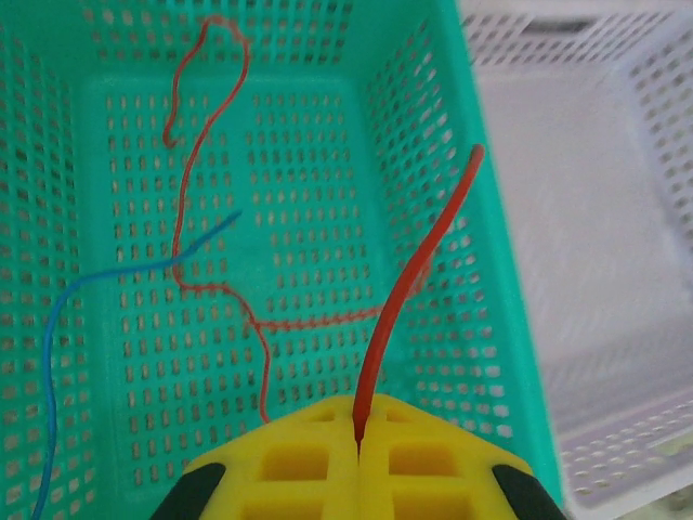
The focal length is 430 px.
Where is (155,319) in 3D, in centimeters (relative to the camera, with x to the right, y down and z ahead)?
(-12.5, 3.7, 27.0)

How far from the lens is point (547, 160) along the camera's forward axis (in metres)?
0.374

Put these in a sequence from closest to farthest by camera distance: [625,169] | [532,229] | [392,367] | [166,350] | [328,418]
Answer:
[328,418] → [166,350] → [392,367] → [532,229] → [625,169]

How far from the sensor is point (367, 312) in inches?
11.94

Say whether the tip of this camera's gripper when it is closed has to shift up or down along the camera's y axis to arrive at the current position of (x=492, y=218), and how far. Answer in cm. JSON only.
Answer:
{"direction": "up", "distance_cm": 5.8}

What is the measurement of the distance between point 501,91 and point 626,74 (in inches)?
5.43

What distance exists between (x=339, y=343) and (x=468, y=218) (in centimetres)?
12.5

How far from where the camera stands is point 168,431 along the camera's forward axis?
0.258 metres

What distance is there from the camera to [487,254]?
0.746ft

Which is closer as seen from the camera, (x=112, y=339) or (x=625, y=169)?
(x=112, y=339)

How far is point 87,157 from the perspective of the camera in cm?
27.1

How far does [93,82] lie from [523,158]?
1.096 feet

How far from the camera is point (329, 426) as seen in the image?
0.075 metres

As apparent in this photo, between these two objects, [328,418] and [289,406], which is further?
[289,406]

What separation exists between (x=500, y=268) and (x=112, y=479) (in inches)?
9.91

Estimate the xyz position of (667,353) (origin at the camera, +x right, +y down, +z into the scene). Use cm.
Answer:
(27.7, 8.1, 36.8)

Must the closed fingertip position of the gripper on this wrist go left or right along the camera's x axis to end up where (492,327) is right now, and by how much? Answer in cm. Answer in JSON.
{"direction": "right", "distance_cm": 7.5}

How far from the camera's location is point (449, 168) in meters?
0.248

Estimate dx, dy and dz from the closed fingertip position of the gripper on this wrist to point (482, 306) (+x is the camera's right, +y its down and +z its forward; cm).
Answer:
(7.1, -1.0, 14.2)

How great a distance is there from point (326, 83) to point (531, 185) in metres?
0.192

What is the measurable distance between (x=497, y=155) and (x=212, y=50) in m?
0.238

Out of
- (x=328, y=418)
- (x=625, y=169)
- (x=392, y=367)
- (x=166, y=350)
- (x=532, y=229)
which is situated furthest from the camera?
(x=625, y=169)

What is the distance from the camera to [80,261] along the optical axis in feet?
0.830

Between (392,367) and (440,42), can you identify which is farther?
(392,367)

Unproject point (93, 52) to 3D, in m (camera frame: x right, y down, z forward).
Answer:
(-0.166, -0.134, 0.270)

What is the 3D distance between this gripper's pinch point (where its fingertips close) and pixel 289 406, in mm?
200

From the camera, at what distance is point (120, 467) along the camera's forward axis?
0.813 ft
